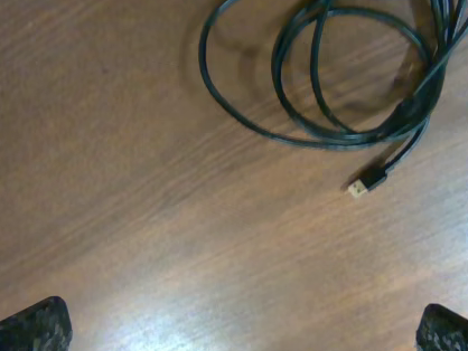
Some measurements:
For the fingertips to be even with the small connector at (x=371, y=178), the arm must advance 21 centimeters.
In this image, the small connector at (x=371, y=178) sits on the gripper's right.
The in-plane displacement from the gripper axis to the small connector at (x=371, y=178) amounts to 10 centimeters to the right and 5 centimeters down.
